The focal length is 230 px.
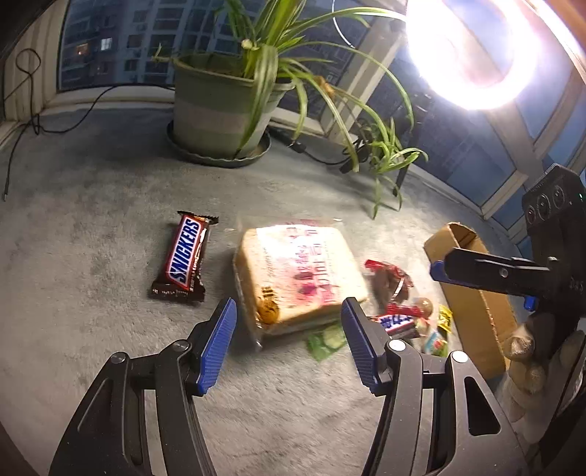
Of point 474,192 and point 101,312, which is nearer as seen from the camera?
point 101,312

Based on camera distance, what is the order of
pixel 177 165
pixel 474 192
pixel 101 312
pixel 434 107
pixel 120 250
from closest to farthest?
pixel 101 312, pixel 120 250, pixel 177 165, pixel 434 107, pixel 474 192

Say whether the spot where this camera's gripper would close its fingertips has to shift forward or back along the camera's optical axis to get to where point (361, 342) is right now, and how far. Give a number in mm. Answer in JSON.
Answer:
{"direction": "back", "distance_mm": 49}

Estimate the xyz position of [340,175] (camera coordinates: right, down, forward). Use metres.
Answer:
(0.082, -0.109, 0.341)

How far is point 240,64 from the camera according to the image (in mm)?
196

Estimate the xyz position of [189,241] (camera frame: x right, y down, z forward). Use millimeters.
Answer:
(-75, -1, 157)

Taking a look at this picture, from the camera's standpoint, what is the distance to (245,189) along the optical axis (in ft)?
0.78

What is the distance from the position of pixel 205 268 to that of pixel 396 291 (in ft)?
0.56

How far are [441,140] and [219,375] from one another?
0.67 meters

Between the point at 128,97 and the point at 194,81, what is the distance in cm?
24.3

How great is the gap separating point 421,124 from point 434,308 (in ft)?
0.91

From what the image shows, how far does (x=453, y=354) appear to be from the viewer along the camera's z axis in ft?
0.20

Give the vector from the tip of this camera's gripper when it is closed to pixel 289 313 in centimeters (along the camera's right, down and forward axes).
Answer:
(0.1, 1.1, 1.3)

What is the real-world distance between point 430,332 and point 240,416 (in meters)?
0.23

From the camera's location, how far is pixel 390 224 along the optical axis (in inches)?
12.42

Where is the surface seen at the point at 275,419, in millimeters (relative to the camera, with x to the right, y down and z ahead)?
(-10, 121, 121)

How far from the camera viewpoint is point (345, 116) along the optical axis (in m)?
0.36

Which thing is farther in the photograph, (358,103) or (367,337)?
(358,103)

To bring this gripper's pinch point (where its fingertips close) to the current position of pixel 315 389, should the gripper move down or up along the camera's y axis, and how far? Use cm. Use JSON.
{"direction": "down", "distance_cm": 7.5}

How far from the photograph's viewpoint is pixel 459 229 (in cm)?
31.6

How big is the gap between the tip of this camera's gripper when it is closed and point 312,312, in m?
0.03

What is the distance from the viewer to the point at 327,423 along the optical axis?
128 mm

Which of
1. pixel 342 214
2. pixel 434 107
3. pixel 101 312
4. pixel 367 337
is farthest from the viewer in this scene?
pixel 434 107

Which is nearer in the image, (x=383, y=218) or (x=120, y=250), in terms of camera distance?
(x=120, y=250)

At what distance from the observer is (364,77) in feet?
0.99

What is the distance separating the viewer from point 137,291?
13.6cm

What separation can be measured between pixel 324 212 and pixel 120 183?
0.23 m
